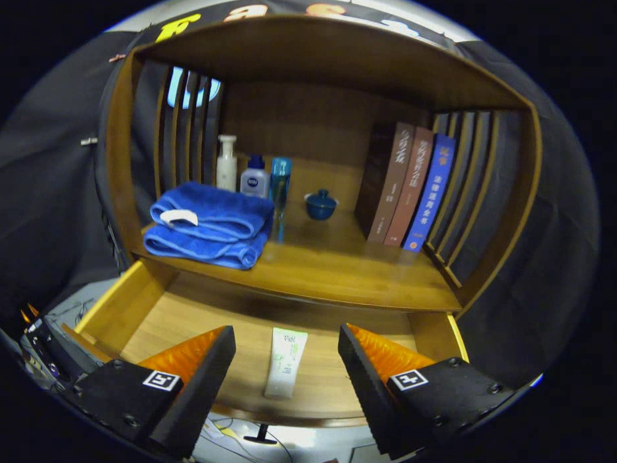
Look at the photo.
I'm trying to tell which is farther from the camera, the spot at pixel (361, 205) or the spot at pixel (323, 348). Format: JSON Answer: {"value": "spot at pixel (361, 205)"}
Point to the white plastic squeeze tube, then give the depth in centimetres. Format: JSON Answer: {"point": [285, 361], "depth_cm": 25.6}
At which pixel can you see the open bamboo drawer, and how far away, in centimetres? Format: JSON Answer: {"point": [178, 318], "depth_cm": 29.6}
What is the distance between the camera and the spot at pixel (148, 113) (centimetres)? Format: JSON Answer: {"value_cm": 64.6}
